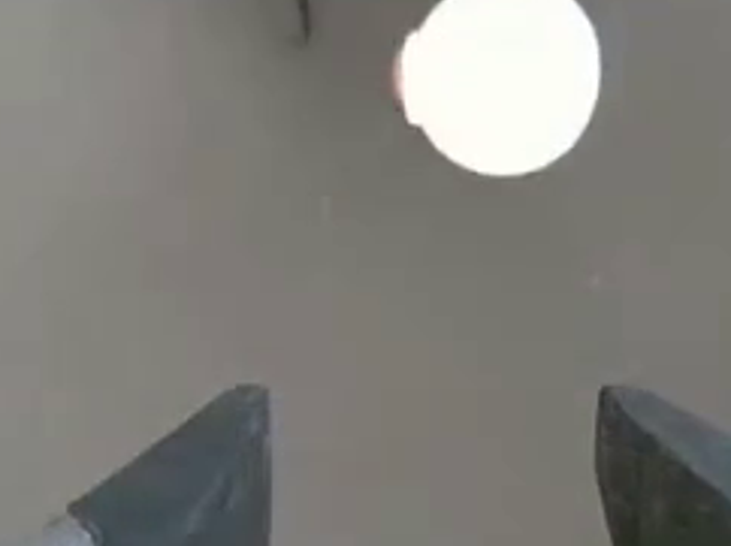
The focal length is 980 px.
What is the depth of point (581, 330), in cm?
21.1
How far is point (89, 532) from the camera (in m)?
0.071
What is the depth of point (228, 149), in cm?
19.9
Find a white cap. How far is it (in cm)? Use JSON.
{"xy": [505, 76], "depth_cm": 14.0}
